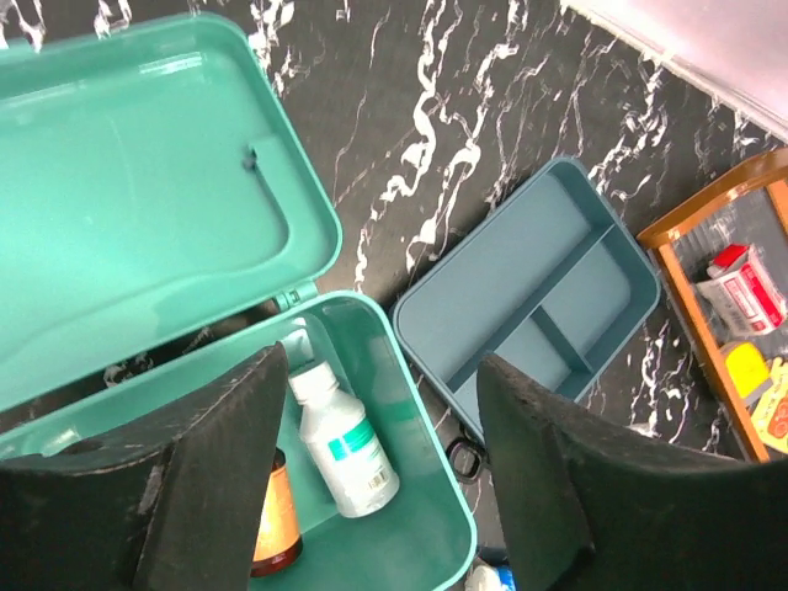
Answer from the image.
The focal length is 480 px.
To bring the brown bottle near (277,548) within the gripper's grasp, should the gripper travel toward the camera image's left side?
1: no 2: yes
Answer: 2
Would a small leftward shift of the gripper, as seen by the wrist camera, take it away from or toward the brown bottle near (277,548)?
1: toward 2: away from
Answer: 1
